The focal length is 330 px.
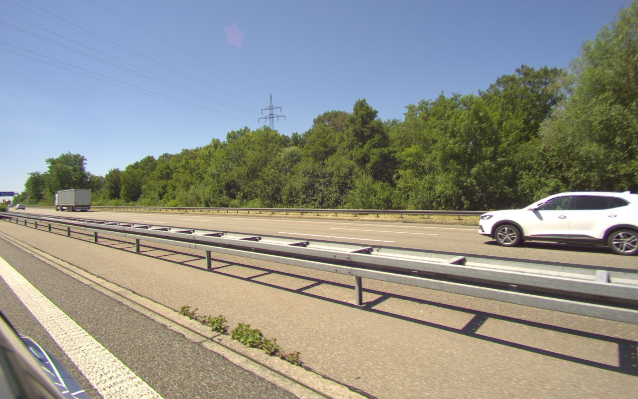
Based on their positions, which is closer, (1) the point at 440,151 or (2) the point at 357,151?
(1) the point at 440,151

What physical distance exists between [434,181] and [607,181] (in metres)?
10.1

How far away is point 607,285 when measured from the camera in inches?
104

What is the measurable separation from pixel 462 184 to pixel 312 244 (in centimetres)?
1565

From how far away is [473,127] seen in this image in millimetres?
22740

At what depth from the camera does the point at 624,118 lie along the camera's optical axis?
17.5 metres

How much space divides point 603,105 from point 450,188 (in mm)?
9348

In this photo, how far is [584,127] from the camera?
828 inches

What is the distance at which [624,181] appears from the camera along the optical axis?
60.4ft

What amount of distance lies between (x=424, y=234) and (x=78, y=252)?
42.5ft

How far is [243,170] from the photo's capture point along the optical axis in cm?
4743

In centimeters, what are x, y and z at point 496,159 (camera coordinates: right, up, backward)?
(1217, 254, -2207)

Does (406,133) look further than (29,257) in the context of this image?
Yes

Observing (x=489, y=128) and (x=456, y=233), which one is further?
(x=489, y=128)

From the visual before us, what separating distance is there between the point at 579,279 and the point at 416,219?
20.5 meters

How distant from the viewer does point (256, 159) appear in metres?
46.1

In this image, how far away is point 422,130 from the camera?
3376 cm

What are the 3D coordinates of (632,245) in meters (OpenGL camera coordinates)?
(8.20, -1.17, -8.53)

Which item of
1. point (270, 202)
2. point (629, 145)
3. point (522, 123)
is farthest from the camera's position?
point (270, 202)

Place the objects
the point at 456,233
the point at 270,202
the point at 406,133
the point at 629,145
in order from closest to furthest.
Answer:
the point at 456,233 → the point at 629,145 → the point at 406,133 → the point at 270,202

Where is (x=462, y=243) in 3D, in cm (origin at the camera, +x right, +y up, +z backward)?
(492, -145, -1102)

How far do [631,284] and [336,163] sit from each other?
30.2m

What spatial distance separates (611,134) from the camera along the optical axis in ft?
60.9
